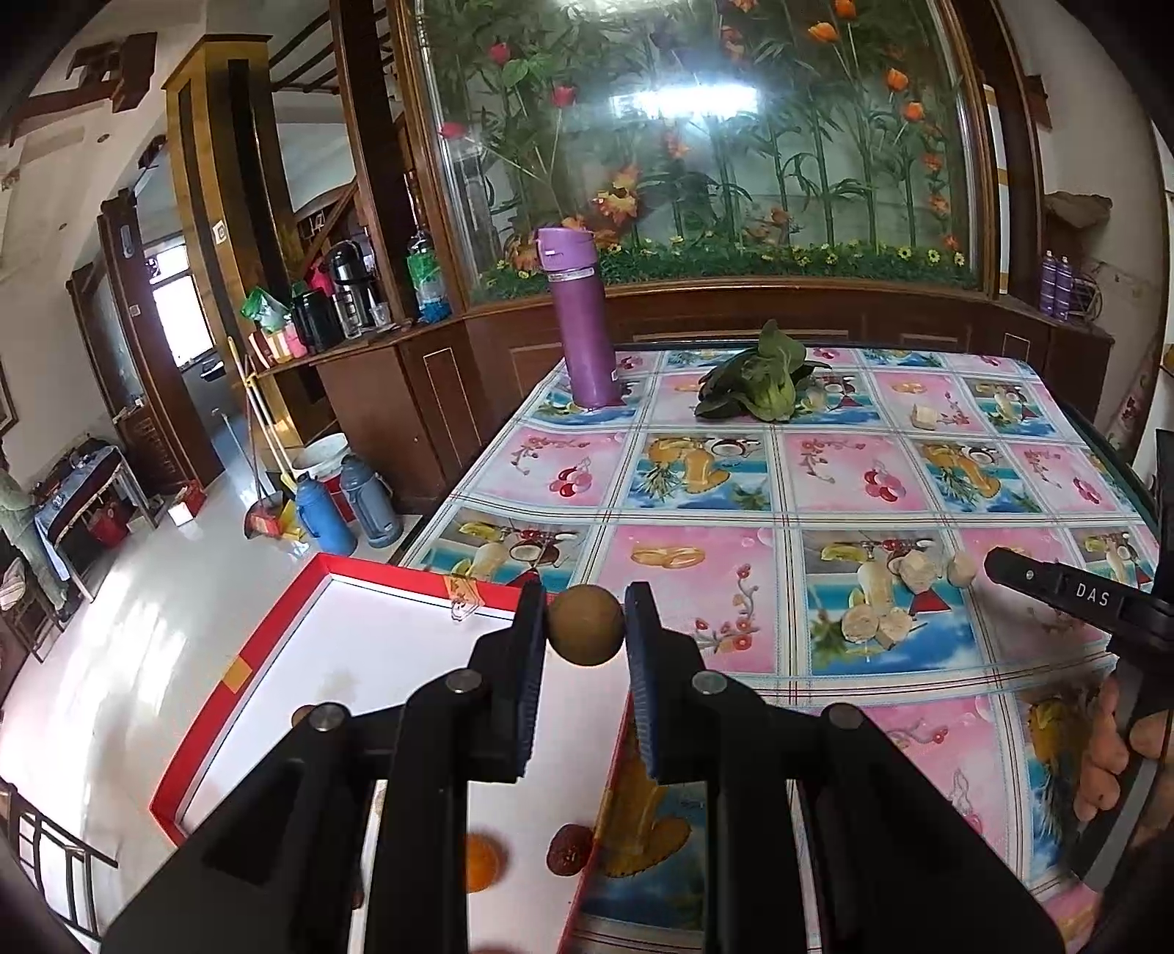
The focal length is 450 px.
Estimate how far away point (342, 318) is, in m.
1.486
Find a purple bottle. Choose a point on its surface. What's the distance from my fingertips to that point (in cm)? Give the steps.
Where the fingertips would meet: pixel (581, 601), depth ≈ 13.1 cm
Purple bottle: pixel (569, 256), depth ≈ 45.0 cm
Forward = object depth − fingertip depth = 45.0 − 13.1 = 31.9 cm
Right of the fingertips ≈ -1.4 cm
Down from the fingertips ≈ -28.3 cm
Total distance = √(forward² + right² + down²) = √(31.9² + (-1.4)² + (-28.3)²) = 42.7 cm
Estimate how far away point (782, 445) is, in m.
0.415
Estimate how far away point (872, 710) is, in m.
0.189
